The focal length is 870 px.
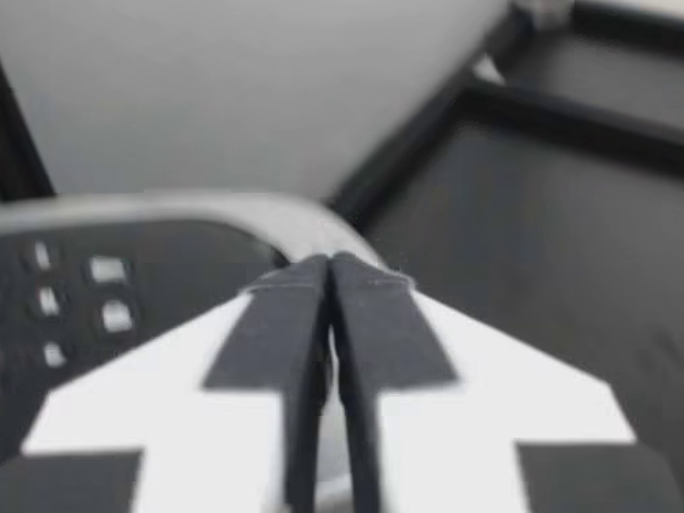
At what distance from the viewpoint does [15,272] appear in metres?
0.189

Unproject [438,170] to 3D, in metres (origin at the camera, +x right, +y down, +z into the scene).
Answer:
(0.074, -0.066, 0.670)

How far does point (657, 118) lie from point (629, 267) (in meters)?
0.163

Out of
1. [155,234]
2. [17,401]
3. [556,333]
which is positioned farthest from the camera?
[556,333]

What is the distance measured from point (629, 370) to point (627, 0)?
0.430 metres

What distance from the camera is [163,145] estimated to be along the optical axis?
1.556 ft

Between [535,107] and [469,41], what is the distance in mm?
95

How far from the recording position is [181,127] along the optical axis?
48.2 cm

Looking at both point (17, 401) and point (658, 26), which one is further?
point (658, 26)

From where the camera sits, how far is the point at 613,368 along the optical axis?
52.6cm

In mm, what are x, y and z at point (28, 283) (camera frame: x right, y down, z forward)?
(-67, 6, 186)

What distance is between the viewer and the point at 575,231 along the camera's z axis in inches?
24.01

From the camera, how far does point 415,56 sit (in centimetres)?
66.7

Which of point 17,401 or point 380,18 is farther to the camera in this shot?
point 380,18

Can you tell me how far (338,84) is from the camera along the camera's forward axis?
1.953 feet

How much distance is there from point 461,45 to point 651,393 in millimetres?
343

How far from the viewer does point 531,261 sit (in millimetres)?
593

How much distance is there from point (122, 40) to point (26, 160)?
0.261 feet

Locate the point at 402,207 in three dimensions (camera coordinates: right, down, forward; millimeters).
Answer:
(45, -36, 644)

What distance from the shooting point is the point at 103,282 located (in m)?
0.188

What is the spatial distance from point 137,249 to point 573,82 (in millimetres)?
598

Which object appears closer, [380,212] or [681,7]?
[380,212]

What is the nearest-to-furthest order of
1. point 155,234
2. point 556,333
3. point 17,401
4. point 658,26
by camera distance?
point 17,401 < point 155,234 < point 556,333 < point 658,26
